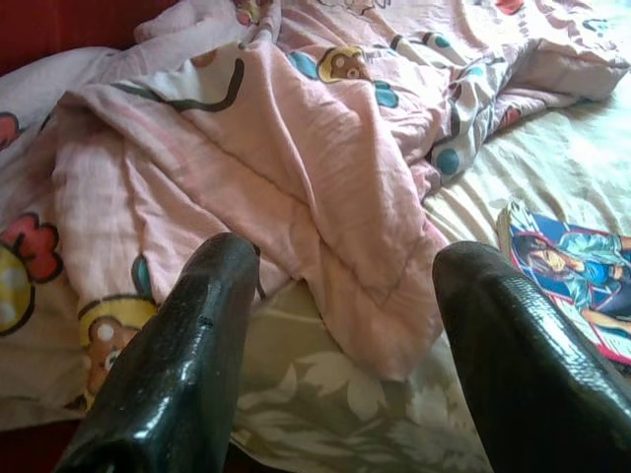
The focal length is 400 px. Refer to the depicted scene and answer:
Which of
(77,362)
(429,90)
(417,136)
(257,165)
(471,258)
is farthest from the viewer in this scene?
(429,90)

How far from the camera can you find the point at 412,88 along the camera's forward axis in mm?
364

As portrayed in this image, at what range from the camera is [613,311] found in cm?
28.3

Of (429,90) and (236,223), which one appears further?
(429,90)

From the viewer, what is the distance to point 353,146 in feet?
0.85

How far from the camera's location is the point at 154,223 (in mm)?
238

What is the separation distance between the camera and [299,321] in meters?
0.26

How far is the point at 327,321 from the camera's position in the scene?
0.25 m

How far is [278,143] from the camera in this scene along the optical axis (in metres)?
0.26

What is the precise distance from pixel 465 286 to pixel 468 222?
0.26 m

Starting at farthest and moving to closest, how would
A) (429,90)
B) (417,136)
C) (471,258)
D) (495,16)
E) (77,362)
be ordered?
(495,16), (429,90), (417,136), (77,362), (471,258)

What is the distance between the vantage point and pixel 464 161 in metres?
0.35

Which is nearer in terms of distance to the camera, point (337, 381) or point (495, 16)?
point (337, 381)

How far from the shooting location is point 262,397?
0.27 m

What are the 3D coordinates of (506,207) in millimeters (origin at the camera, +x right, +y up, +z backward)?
(156, 26, -328)

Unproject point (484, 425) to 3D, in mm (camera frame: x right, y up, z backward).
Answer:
(32, -36, -76)

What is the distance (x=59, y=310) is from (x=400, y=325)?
0.628 feet

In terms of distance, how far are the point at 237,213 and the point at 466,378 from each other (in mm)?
198

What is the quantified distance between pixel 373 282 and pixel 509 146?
0.848 feet

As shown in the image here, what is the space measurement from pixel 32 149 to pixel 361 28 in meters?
0.39

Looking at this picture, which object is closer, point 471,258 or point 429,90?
point 471,258

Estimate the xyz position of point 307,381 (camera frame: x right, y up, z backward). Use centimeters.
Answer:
(-0.7, -9.1, -25.3)

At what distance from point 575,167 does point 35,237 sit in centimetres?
45.7
